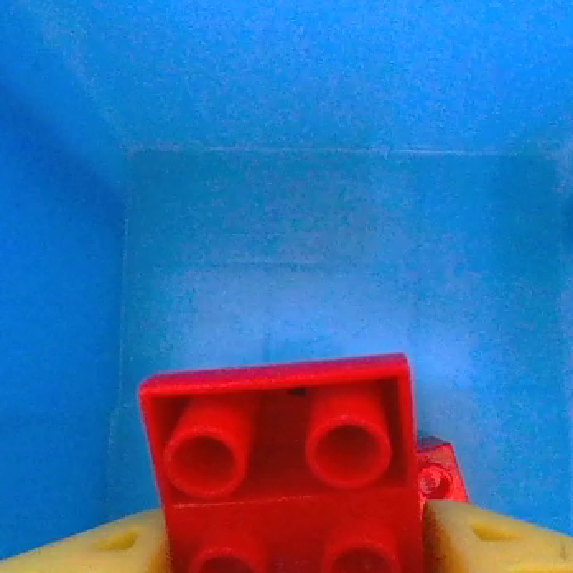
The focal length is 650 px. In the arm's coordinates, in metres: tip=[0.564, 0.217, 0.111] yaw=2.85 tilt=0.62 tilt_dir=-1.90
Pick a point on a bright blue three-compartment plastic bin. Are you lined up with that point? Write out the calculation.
Bright blue three-compartment plastic bin: at (102, 144)
Going straight down, the gripper lands at: (307, 535)
Gap right in the image ≈ -0.049 m
Gap up in the image ≈ 0.086 m
Image right, in the arm's axes = (cos(yaw), sin(yaw)) = (cos(2.85), sin(2.85)) = (-0.958, 0.287)
Image up, in the arm's axes = (-sin(yaw), cos(yaw)) = (-0.287, -0.958)
Move = gap right * image right + gap up * image up = -0.049 * (-0.958, 0.287) + 0.086 * (-0.287, -0.958) = (0.022, -0.096) m
New position = tip + move = (0.564, 0.217) + (0.022, -0.096) = (0.586, 0.121) m
Length of the move = sqrt(0.022^2 + (-0.096)^2) = 0.098 m
Lined up (within 0.02 m)? 0.098 >= 0.02, so no
